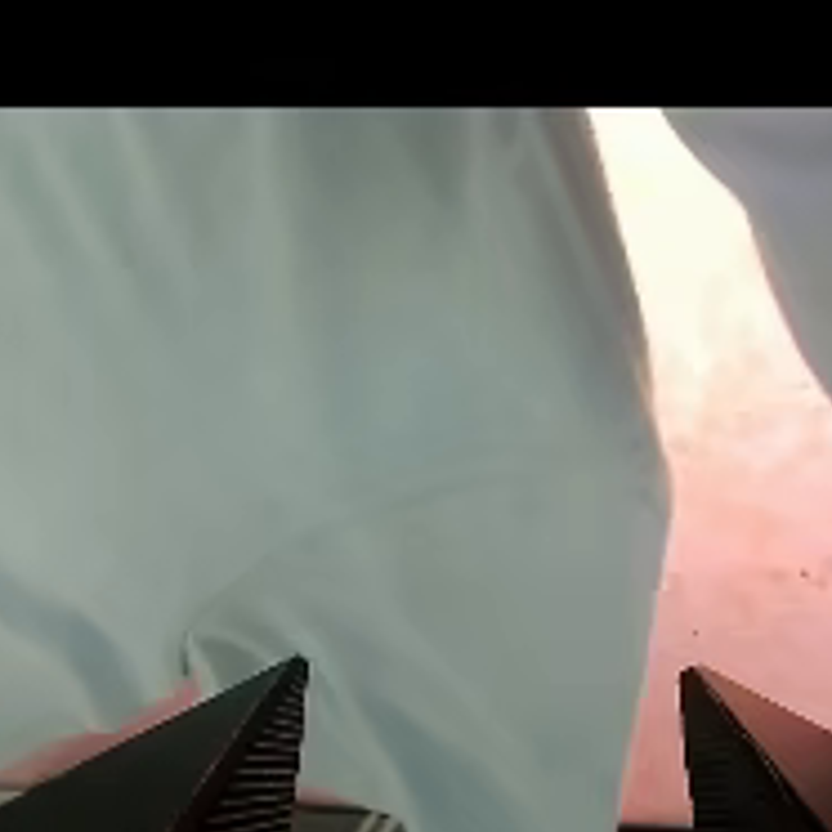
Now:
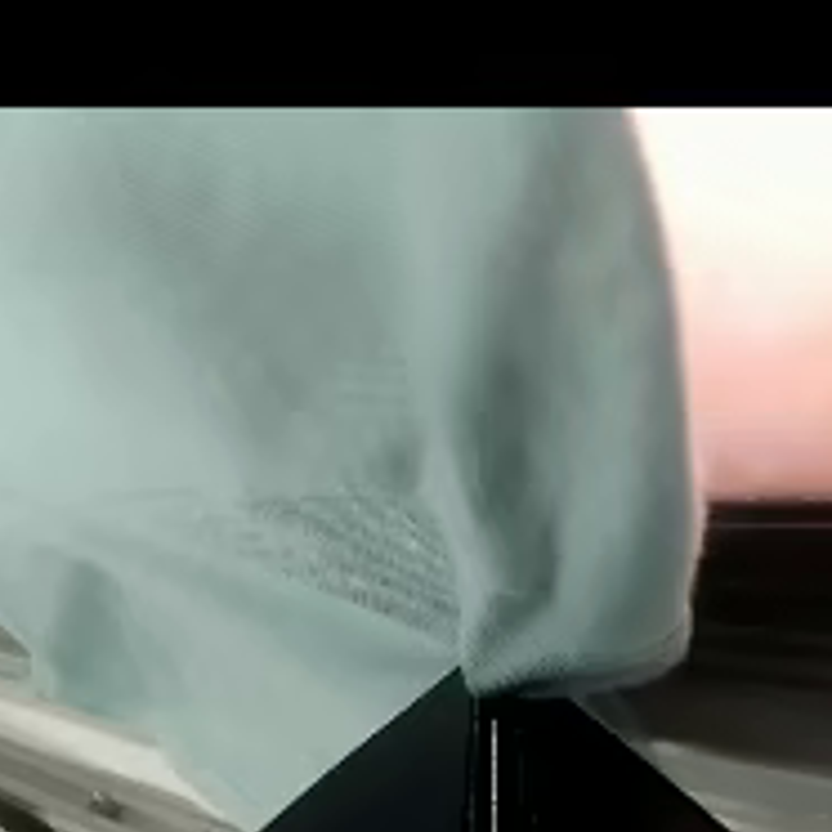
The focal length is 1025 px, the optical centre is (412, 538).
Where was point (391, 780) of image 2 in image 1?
on the gripper
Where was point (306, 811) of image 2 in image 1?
on the gripper
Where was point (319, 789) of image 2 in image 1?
on the gripper
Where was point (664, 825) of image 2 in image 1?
on the gripper
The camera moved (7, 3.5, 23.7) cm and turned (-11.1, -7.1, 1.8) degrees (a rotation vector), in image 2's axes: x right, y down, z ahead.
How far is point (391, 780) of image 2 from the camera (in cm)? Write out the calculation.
In image 1: it moves with the camera, so can't triangulate
Estimated depth ≈ 11.6 cm
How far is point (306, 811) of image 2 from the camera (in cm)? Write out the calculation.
In image 1: it moves with the camera, so can't triangulate
Estimated depth ≈ 10.8 cm
